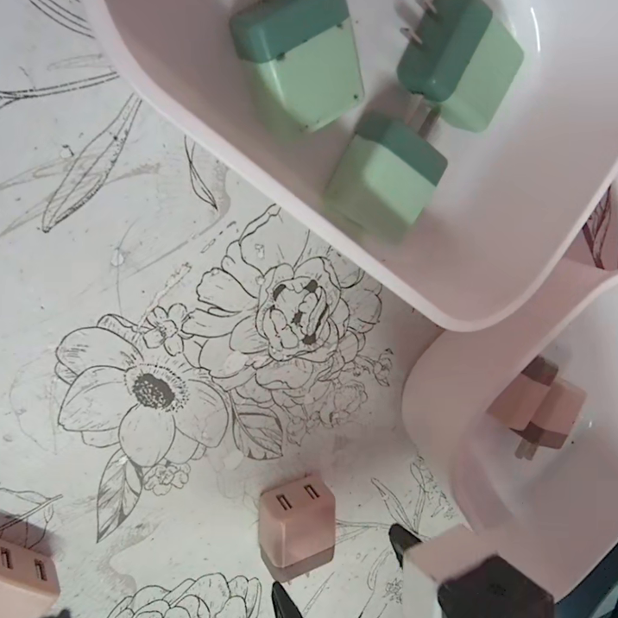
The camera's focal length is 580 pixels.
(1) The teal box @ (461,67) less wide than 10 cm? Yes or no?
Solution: Yes
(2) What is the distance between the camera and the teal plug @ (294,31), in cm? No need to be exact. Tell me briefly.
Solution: Approximately 22 cm.
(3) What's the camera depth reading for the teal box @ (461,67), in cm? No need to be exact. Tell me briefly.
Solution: That's 26 cm.
